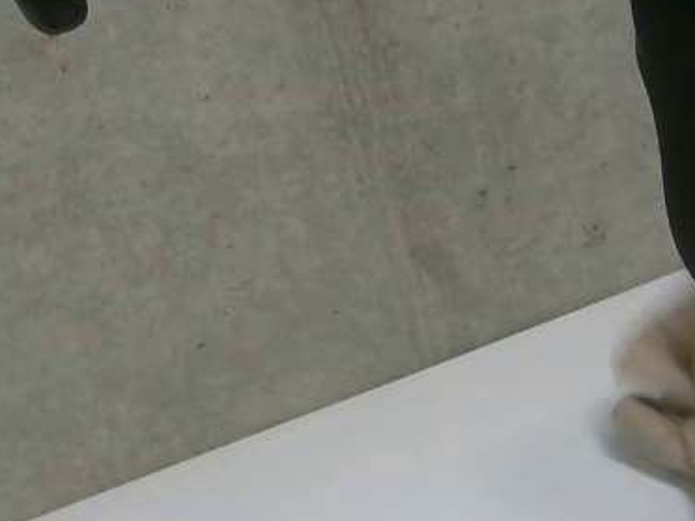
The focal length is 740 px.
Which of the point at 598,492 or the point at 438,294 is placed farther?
the point at 438,294

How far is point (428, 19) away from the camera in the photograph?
0.688 meters

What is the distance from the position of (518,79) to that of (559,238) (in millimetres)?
172

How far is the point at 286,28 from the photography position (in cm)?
65.7

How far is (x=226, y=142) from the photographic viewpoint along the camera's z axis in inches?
26.10

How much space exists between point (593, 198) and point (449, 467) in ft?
1.081

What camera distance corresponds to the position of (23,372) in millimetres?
658

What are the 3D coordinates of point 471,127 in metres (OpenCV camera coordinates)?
(0.123, -0.132, 0.721)

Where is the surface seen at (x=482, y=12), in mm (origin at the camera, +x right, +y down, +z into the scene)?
(133, -244, 701)

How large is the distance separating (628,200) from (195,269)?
0.459 meters

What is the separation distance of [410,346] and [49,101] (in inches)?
16.16

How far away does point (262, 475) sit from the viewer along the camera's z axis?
26.00 inches

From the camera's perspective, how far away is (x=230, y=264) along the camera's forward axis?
0.686 meters

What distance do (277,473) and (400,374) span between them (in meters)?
0.165

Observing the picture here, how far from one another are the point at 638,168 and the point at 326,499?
0.468 meters

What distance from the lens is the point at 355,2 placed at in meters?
0.667

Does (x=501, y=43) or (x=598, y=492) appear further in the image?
(x=501, y=43)

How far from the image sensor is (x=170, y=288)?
0.676m

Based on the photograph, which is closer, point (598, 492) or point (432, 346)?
point (598, 492)

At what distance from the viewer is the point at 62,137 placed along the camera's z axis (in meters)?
0.626

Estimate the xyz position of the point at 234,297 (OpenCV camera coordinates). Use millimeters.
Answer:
(-106, 34, 694)
